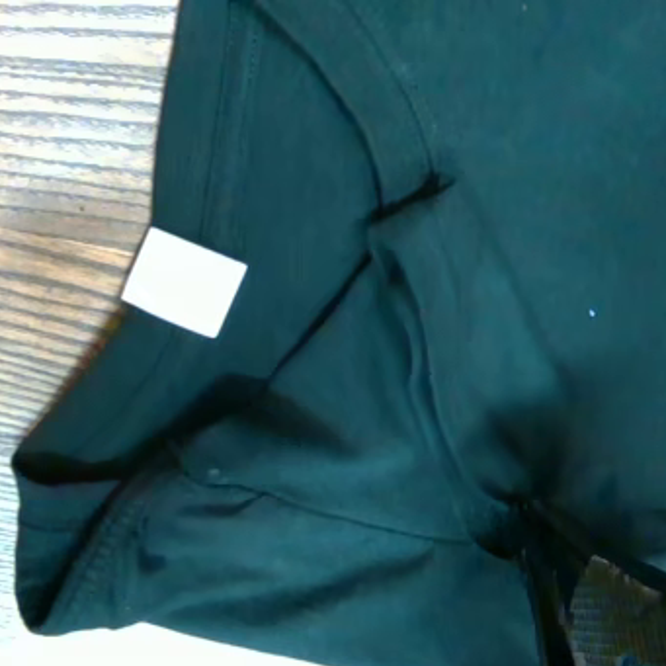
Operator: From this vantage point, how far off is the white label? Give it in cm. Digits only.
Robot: 21.6
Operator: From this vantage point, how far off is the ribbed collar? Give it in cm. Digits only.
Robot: 21.3
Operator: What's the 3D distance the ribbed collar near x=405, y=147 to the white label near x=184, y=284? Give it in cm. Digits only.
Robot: 8.7
